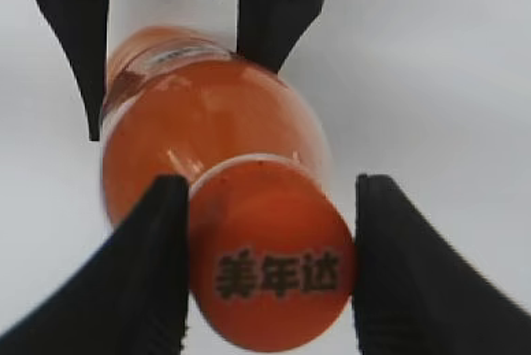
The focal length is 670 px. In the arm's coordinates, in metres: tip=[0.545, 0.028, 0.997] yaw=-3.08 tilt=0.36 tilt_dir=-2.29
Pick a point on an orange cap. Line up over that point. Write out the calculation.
Orange cap: pixel (271, 270)
Where the gripper would land: (274, 229)
Offset right in the picture ≈ -0.004 m
Offset up in the picture ≈ -0.002 m
Picture right, in the arm's axes = (cos(yaw), sin(yaw)) = (cos(-3.08), sin(-3.08)) = (-0.998, -0.062)
Picture up, in the arm's axes = (-sin(yaw), cos(yaw)) = (0.062, -0.998)
Move = offset right * picture right + offset up * picture up = -0.004 * (-0.998, -0.062) + (-0.002) * (0.062, -0.998) = (0.004, 0.002) m
New position = tip + move = (0.545, 0.028) + (0.004, 0.002) = (0.549, 0.030) m
Distance to move = sqrt(0.004^2 + 0.002^2) = 0.004 m
Lined up already (within 0.02 m)? 0.004 < 0.02, so yes
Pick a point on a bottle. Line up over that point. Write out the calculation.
Bottle: pixel (199, 121)
Where the gripper would land: (274, 229)
Offset right in the picture ≈ -0.008 m
Offset up in the picture ≈ 0.013 m
Picture right, in the arm's axes = (cos(yaw), sin(yaw)) = (cos(-3.08), sin(-3.08)) = (-0.998, -0.062)
Picture up, in the arm's axes = (-sin(yaw), cos(yaw)) = (0.062, -0.998)
Move = offset right * picture right + offset up * picture up = -0.008 * (-0.998, -0.062) + 0.013 * (0.062, -0.998) = (0.009, -0.012) m
New position = tip + move = (0.545, 0.028) + (0.009, -0.012) = (0.554, 0.016) m
Distance to move = sqrt(0.009^2 + (-0.012)^2) = 0.015 m
Lined up already (within 0.02 m)? 0.015 < 0.02, so yes
